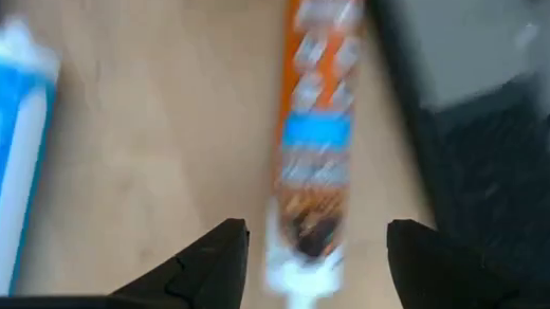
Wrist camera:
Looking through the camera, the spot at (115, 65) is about 237mm away.
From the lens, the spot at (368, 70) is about 245mm away.
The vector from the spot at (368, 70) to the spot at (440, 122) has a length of 62mm.
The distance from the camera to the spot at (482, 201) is 230mm.
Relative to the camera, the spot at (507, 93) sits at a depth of 246mm.
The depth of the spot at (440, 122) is 233mm.
